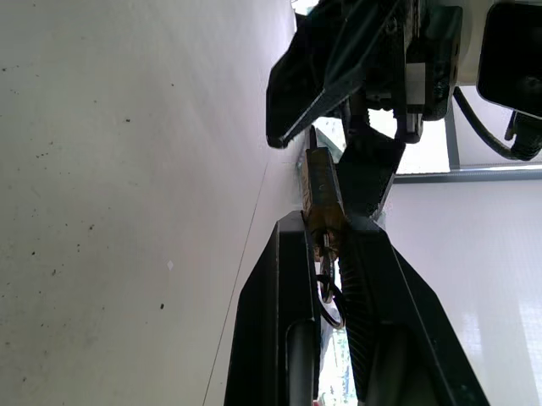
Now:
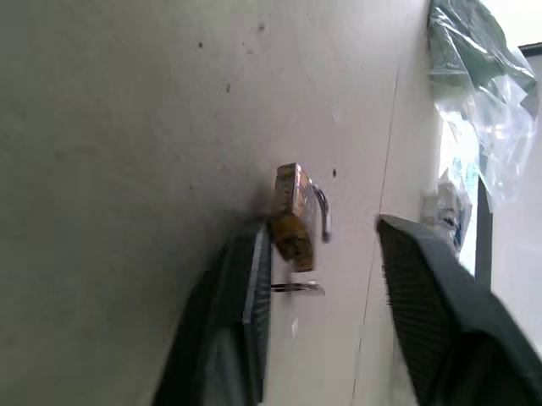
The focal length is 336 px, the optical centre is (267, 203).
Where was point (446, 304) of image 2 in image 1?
on the gripper
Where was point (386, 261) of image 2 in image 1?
on the gripper
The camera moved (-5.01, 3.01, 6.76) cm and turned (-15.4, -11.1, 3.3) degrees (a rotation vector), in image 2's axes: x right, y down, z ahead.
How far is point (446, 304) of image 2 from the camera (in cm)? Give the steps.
Match in image 1: it moves with the camera, so can't triangulate
Estimated depth ≈ 6.0 cm
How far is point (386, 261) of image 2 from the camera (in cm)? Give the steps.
Match in image 1: it moves with the camera, so can't triangulate
Estimated depth ≈ 9.8 cm
